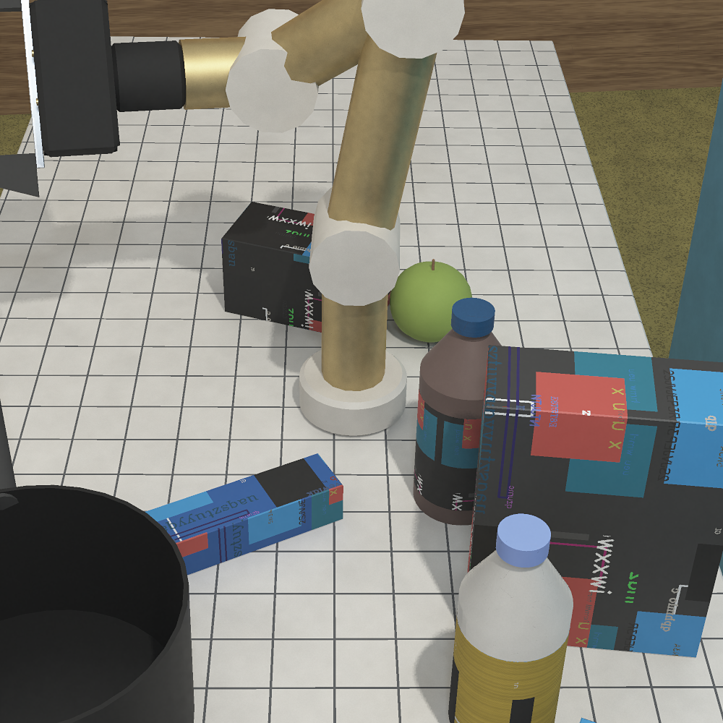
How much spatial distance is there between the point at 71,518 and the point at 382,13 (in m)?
0.389

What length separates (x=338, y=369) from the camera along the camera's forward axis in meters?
1.079

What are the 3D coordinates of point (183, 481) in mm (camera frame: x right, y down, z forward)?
(-138, 93, 1050)

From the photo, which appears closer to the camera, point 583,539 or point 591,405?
point 591,405

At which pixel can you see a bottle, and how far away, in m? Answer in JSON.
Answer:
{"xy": [452, 414], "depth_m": 0.955}

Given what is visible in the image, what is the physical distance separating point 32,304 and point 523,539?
63.8 cm

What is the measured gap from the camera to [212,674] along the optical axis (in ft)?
2.949

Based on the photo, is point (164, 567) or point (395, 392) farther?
point (395, 392)

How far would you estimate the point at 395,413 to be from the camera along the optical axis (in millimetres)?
1101

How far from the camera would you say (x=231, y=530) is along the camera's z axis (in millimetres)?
966

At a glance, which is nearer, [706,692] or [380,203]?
[706,692]

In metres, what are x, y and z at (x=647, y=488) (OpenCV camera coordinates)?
(0.176, 0.078, 0.831)

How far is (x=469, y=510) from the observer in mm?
1008

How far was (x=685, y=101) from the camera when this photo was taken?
12.187 feet

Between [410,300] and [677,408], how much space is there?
15.47 inches

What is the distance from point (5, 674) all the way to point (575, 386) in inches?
16.42

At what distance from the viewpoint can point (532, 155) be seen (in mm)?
1485

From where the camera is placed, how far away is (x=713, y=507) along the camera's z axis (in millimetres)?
836
